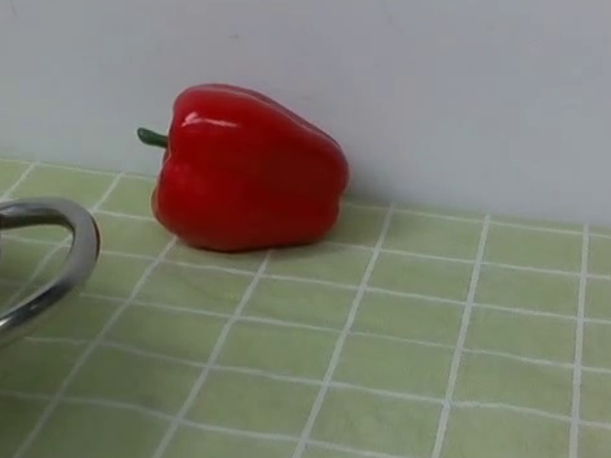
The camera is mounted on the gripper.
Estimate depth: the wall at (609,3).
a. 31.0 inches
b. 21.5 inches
b.
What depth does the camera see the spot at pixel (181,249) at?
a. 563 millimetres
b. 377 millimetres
a.
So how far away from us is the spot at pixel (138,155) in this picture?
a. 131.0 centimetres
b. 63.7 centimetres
b.
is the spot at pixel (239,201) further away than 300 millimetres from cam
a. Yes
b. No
a.
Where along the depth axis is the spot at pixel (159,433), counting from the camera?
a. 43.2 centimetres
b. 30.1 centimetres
a.
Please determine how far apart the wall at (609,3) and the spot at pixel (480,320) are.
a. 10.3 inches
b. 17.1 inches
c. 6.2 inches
c.
